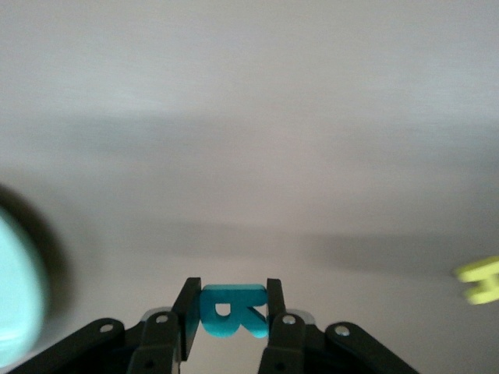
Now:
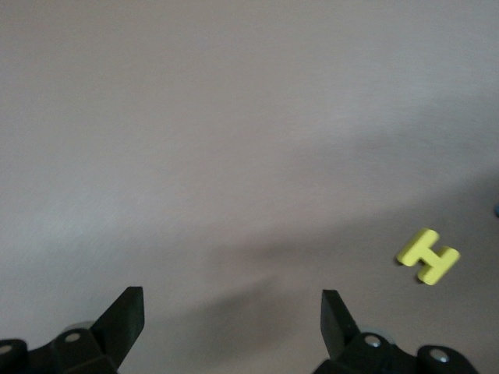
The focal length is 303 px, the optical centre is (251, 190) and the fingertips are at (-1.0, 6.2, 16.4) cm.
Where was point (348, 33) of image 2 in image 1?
out of view
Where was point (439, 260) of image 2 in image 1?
[496, 287]
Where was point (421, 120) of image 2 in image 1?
out of view
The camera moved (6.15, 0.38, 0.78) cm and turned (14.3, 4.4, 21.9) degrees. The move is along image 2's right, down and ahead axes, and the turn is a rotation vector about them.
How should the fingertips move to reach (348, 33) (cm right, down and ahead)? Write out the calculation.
Same point in image 1: out of view, so can't triangulate
Depth ≈ 21.7 cm
Right of the camera ≈ 7.0 cm
Down from the camera ≈ -11.4 cm
From the fingertips = (right, down, depth) - fingertips = (7.0, -11.4, 21.7) - (-1.0, 6.2, 16.4) = (8.0, -17.6, 5.3) cm
Between the fingers? no
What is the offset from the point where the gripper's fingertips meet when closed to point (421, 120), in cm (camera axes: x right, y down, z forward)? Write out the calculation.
Same point in image 1: out of view, so can't triangulate
Depth ≈ 21.7 cm
Right of the camera ≈ 12.3 cm
Down from the camera ≈ -5.1 cm
From the fingertips = (right, down, depth) - fingertips = (12.3, -5.1, 21.7) - (-1.0, 6.2, 16.4) = (13.3, -11.3, 5.3) cm
Between the fingers? no
